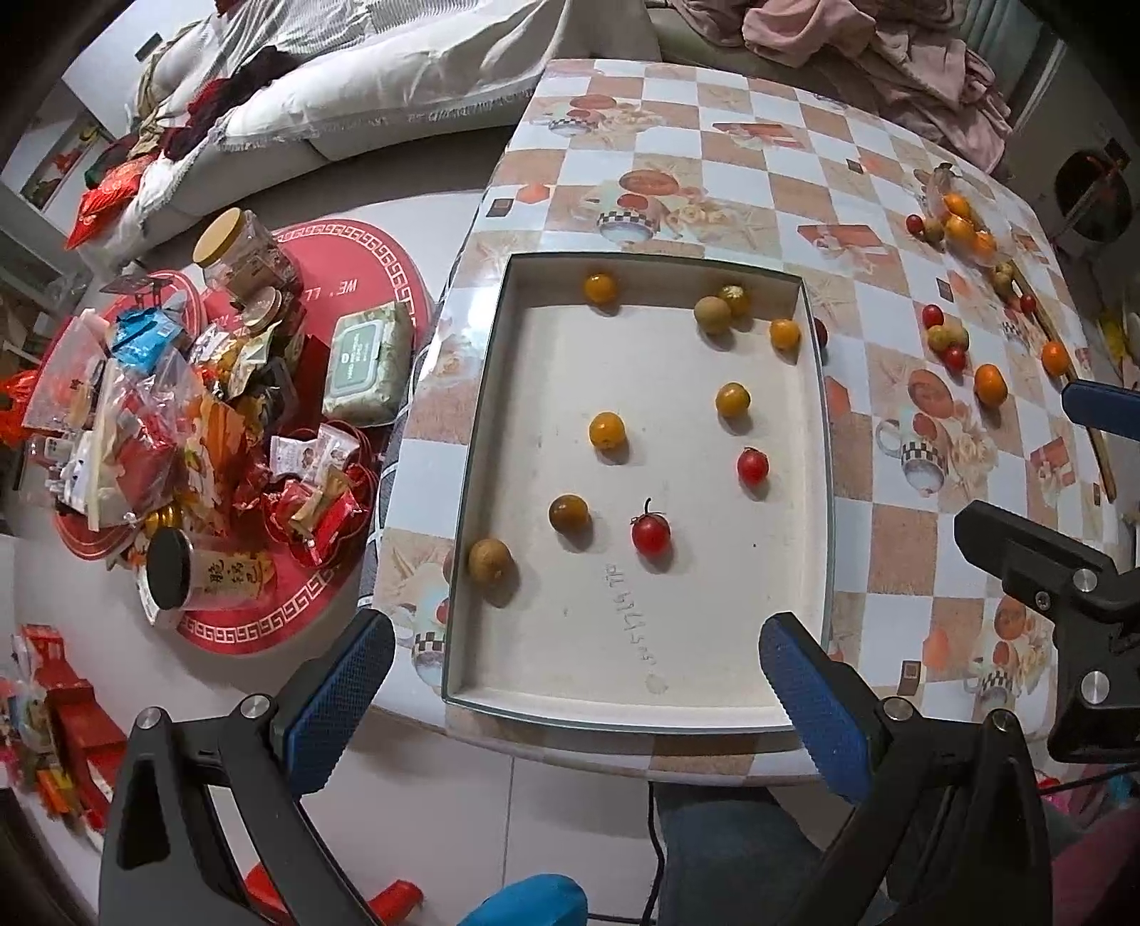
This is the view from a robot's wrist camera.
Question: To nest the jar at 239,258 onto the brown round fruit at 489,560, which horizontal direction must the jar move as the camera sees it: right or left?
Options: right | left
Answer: right

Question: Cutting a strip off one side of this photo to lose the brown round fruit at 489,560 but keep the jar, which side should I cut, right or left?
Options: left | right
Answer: right

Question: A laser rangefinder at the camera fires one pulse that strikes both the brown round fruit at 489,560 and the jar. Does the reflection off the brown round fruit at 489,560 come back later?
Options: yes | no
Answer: no

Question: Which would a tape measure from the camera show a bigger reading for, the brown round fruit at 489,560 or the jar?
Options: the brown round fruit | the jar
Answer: the jar

